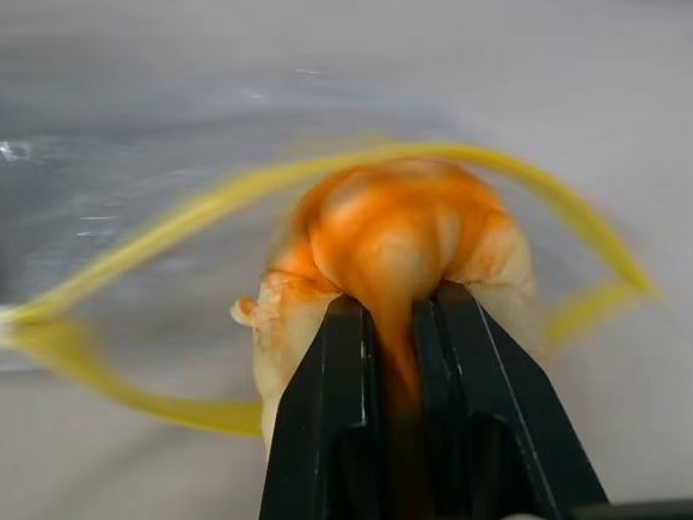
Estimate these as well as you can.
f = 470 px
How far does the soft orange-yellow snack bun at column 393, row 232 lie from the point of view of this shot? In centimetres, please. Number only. 8.5
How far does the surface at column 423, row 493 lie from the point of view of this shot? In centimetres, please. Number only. 6.5
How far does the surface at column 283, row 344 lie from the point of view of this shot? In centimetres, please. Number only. 9.0
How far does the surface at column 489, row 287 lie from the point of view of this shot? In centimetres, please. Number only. 9.3
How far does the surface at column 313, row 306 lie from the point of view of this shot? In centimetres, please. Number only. 9.1
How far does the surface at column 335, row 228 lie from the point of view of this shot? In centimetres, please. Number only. 9.1
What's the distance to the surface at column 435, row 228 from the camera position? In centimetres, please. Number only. 8.9
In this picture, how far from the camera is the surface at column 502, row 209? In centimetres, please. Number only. 10.2
